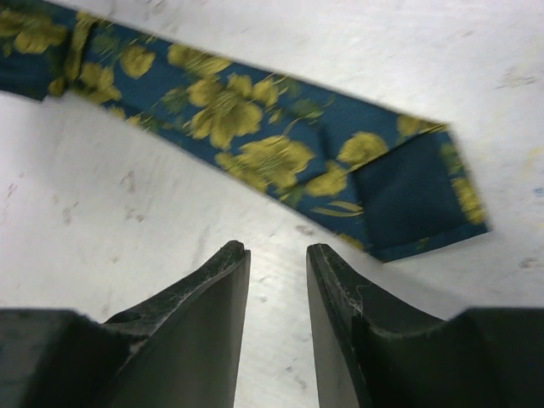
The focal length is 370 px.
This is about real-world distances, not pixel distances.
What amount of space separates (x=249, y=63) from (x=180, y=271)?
12.9 centimetres

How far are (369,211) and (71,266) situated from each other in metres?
0.21

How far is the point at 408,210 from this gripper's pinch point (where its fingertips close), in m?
0.06

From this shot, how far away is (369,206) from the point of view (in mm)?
173

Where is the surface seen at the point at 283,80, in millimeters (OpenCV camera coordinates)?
(6, -65, 194)

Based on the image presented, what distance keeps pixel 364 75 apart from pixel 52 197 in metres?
0.23

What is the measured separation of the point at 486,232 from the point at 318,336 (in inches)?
3.54

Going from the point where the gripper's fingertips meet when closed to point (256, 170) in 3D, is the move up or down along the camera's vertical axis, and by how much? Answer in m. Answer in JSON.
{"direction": "up", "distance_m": 0.036}

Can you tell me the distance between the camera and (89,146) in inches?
10.03

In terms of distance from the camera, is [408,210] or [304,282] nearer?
[408,210]

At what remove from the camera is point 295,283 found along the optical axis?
0.649 ft

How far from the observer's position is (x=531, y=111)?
15.6 cm

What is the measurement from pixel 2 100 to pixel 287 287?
26.7 cm

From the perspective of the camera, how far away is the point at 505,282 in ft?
0.53

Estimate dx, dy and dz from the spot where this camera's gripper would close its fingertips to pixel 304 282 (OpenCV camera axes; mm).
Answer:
(16, 24, 47)

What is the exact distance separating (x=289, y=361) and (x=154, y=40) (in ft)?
0.66

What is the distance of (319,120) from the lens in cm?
18.3

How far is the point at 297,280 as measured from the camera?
19.7 cm

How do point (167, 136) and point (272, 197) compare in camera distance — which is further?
point (167, 136)

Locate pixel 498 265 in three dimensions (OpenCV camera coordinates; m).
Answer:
(0.102, 0.028, 0.161)

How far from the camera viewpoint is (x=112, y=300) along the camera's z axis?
24.7 cm

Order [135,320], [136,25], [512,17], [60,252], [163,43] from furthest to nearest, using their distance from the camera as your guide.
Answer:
[60,252]
[136,25]
[163,43]
[512,17]
[135,320]

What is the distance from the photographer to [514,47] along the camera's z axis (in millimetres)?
159

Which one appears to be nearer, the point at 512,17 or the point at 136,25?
the point at 512,17

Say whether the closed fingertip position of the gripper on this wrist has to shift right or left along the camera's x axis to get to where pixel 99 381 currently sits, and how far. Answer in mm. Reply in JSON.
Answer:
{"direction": "left", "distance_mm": 20}

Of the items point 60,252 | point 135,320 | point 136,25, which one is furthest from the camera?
point 60,252

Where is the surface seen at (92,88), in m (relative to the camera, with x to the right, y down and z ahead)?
(-0.116, -0.075, 0.241)
